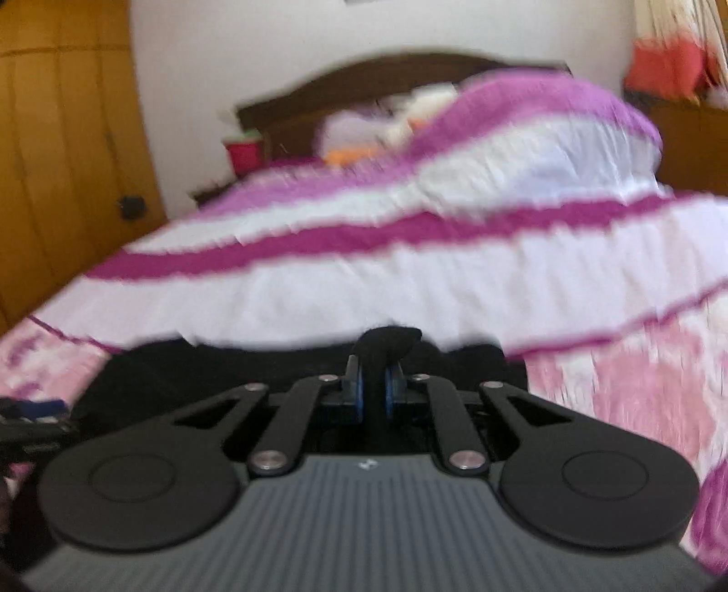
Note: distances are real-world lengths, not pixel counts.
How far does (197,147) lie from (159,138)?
422mm

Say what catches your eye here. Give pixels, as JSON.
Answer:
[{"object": "black garment", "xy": [387, 342]}]

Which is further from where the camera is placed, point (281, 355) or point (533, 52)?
point (533, 52)

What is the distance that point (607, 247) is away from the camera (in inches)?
14.29

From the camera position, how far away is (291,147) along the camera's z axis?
1952mm

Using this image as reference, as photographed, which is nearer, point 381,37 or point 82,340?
point 82,340

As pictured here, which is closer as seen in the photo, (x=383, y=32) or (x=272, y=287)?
(x=272, y=287)

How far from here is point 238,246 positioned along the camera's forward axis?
67.8 centimetres

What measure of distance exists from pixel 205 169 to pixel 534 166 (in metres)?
2.372

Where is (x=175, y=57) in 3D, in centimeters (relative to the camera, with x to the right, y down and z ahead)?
(-147.7, -170.6, 184.1)

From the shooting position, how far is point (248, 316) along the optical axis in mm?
379

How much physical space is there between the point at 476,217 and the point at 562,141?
30.8cm

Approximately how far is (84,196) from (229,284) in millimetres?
2090

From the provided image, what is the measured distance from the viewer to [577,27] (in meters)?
1.397

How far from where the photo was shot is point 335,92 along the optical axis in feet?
6.104

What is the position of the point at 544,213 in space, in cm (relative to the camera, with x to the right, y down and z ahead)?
(29.5, -11.3, 50.8)

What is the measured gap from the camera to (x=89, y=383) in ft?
0.897

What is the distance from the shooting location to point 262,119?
199.1 cm
